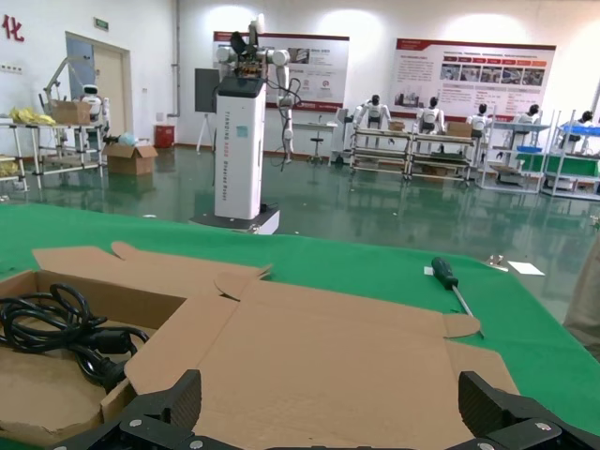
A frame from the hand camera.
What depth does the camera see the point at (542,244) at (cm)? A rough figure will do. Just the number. 356
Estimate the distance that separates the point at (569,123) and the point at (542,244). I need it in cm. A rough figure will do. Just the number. 282
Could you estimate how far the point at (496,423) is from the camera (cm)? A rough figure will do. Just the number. 12
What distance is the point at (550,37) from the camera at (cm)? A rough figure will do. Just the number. 565
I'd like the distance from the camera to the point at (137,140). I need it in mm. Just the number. 5374
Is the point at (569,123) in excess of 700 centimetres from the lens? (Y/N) N
